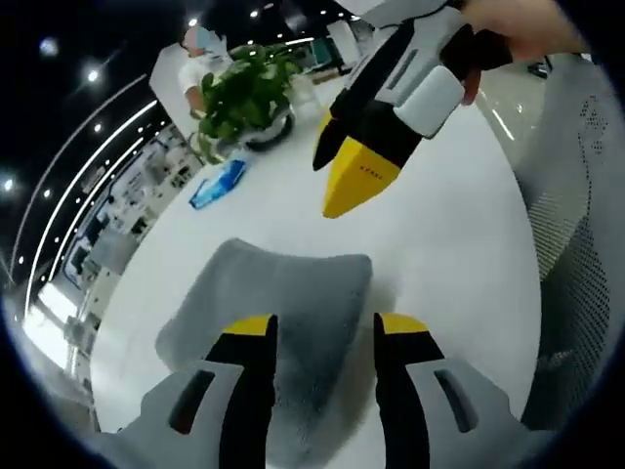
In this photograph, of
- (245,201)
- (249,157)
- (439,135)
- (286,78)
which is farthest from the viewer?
(249,157)

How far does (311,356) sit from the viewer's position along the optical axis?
0.117 metres

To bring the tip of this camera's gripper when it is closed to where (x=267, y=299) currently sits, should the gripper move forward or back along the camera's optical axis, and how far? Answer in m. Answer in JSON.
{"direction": "forward", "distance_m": 0.030}

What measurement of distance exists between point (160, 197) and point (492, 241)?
278.4 centimetres

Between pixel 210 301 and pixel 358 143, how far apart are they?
0.181 meters

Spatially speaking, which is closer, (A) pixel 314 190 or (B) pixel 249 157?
(A) pixel 314 190

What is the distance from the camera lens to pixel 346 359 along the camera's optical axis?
12.5 centimetres

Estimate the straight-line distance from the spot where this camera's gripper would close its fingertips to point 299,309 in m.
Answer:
0.022

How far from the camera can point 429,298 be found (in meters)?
0.128

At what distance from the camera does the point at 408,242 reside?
0.550 ft

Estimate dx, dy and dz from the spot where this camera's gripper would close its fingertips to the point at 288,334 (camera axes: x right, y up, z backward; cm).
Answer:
(-2.0, -2.3, -0.5)

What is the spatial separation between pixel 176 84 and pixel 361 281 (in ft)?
12.921

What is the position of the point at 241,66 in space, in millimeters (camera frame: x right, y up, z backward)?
(-195, 396, -366)

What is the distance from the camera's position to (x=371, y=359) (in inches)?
4.66

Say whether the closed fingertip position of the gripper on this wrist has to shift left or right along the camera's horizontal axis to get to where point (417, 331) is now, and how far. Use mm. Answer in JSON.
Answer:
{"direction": "right", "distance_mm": 48}

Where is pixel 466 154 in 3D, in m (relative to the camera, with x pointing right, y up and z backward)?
(0.184, 0.093, -0.202)

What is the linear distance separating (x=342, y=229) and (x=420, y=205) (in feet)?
0.276

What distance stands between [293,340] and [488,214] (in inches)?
7.66

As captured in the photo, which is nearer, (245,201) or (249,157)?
(245,201)

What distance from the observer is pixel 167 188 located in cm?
200.9

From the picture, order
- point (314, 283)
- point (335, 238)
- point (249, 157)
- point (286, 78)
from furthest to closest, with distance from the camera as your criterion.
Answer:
point (249, 157), point (286, 78), point (335, 238), point (314, 283)

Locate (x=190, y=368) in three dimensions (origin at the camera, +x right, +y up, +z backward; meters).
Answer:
(-0.048, -0.052, -0.052)

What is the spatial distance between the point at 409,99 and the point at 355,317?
0.130 meters

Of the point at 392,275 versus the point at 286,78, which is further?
the point at 286,78

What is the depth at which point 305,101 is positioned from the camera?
53.4cm

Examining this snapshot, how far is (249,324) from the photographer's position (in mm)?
92

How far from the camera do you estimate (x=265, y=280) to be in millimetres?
168
